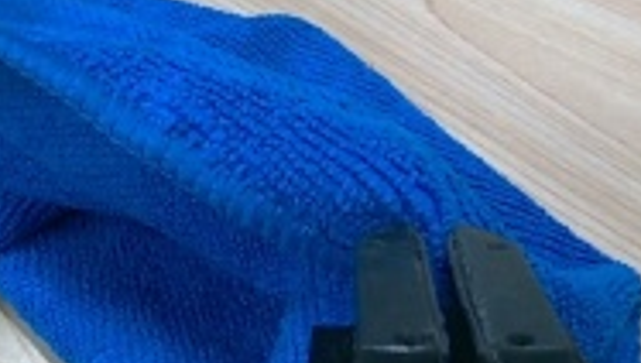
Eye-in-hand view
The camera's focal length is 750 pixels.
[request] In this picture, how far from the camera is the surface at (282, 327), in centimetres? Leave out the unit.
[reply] 14.2
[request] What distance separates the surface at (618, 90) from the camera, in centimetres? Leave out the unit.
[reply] 19.4
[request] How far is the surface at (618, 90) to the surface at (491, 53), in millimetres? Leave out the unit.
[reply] 36
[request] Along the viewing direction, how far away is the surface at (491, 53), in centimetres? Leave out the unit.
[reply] 20.7
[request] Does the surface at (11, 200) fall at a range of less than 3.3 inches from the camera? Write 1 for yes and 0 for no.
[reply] 0
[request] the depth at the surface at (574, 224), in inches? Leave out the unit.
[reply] 6.7
